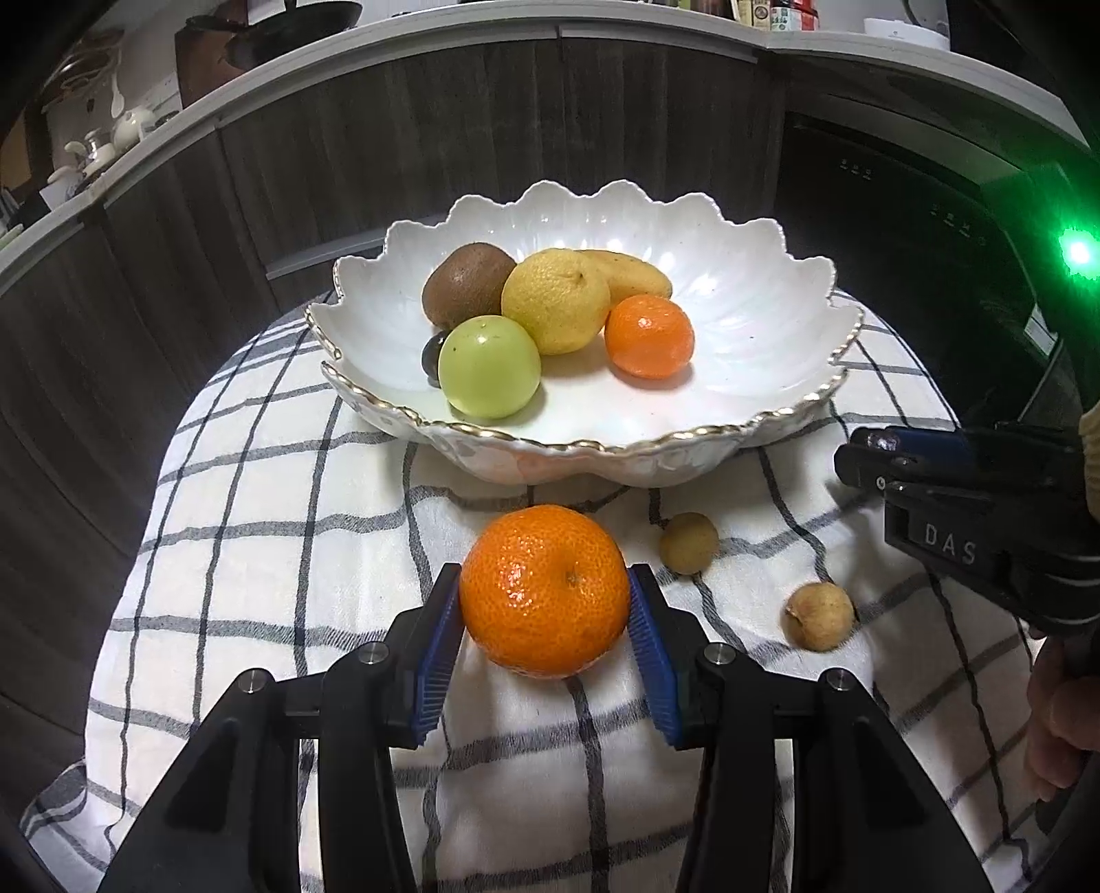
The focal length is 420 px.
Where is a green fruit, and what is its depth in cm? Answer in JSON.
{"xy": [490, 367], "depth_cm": 17.8}
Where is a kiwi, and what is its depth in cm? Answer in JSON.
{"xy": [464, 286], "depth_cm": 21.5}
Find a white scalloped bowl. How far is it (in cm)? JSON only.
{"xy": [773, 336], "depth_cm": 21.2}
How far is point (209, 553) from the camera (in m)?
0.166
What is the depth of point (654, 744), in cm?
11.2
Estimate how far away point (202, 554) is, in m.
0.166
